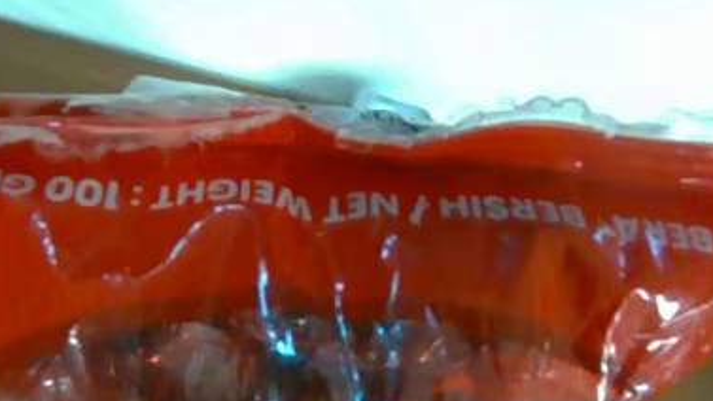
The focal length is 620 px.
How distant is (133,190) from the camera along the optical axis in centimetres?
7.6

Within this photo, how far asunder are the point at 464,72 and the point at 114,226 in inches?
21.88

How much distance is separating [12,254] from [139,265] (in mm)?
15

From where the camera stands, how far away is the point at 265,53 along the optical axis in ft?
1.832

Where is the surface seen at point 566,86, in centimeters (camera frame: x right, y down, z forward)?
(20.5, -11.1, 62.8)

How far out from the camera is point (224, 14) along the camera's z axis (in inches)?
19.87

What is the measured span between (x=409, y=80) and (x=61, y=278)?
0.558 meters

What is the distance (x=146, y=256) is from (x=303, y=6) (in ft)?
1.490

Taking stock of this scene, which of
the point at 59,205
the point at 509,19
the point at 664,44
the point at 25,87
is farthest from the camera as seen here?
the point at 664,44

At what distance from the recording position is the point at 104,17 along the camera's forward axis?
1.642 ft

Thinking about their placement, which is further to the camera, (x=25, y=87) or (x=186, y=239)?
(x=25, y=87)

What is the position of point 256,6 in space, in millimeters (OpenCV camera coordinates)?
(-81, -154, 496)

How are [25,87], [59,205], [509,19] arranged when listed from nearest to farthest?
[59,205]
[25,87]
[509,19]

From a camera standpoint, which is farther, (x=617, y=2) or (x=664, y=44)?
(x=664, y=44)

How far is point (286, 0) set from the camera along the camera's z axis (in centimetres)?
49.3

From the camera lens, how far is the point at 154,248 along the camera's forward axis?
74mm

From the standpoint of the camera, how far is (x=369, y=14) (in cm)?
51.2

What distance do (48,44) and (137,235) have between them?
1.645ft

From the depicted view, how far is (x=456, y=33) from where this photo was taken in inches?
21.31

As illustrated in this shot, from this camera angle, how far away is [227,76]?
584mm

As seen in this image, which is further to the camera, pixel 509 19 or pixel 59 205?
pixel 509 19

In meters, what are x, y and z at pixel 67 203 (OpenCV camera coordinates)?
(-0.036, 0.000, 0.074)
